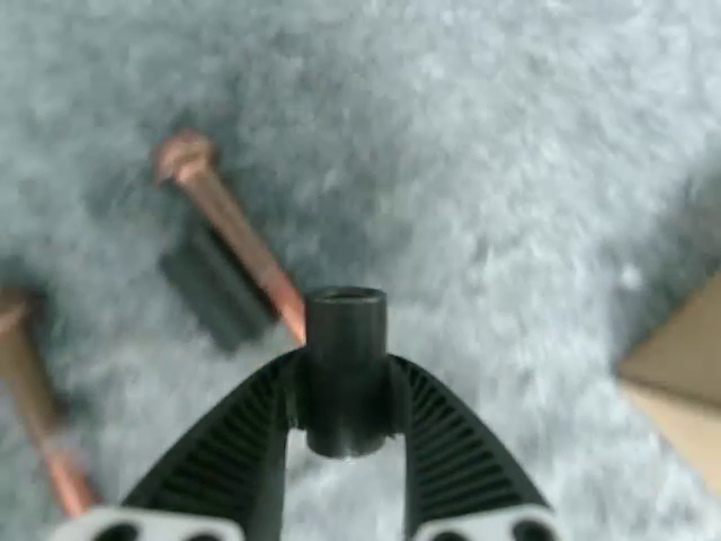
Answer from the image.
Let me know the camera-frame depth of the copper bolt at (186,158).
approximately 13.3 centimeters
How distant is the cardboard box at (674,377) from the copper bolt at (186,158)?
approximately 14.5 centimeters
